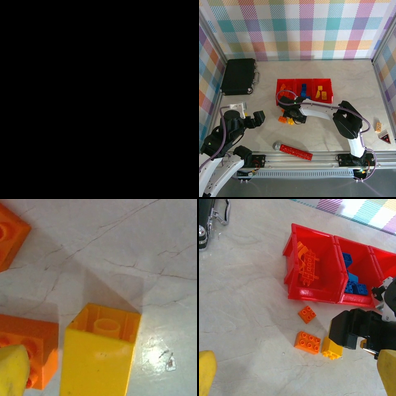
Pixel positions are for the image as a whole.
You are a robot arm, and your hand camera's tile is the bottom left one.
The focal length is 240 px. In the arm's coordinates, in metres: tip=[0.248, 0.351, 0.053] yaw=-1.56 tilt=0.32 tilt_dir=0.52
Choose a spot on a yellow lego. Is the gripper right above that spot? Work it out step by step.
Yellow lego: pixel (97, 357)
Going straight down, the gripper lands at: (134, 342)
Error right in the picture ≈ -0.016 m
Error up in the picture ≈ -0.007 m
Picture right, in the arm's axes = (cos(yaw), sin(yaw)) = (cos(-1.56), sin(-1.56)) = (0.011, -1.000)
Picture up, in the arm's axes = (-sin(yaw), cos(yaw)) = (1.000, 0.011)
Move = error right * picture right + error up * picture up = -0.016 * (0.011, -1.000) + (-0.007) * (1.000, 0.011) = (-0.007, 0.016) m
Goal = tip + move = (0.248, 0.351) + (-0.007, 0.016) = (0.241, 0.367) m
Distance to move = sqrt((-0.007)^2 + 0.016^2) = 0.017 m
Lined up (within 0.02 m)? 0.017 < 0.02, so yes
